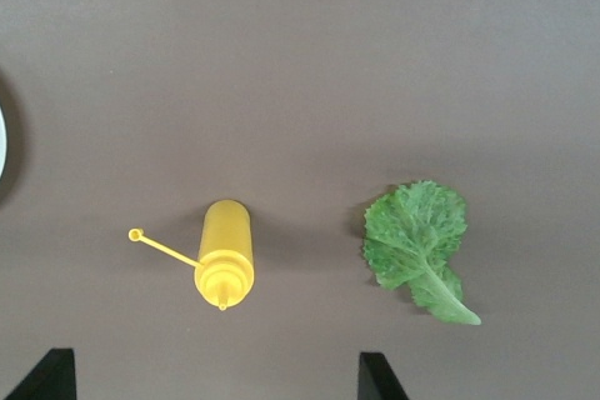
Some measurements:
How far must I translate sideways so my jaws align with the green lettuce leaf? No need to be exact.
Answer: Best guess: 7 in right.
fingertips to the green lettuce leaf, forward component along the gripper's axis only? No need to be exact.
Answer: About 13 in along the axis.
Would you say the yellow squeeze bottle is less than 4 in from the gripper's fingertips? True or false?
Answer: false
